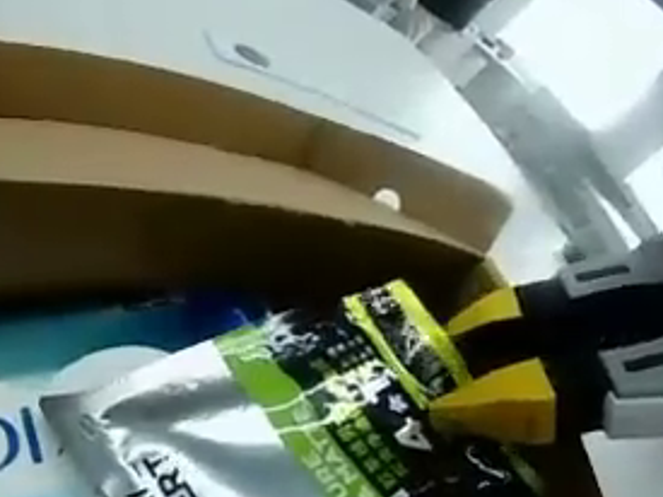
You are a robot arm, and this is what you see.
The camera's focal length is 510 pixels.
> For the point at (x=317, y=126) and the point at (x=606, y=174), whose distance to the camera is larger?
point at (x=606, y=174)
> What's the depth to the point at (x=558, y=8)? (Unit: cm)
423.9
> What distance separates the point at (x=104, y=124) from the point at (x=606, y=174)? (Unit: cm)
412.4
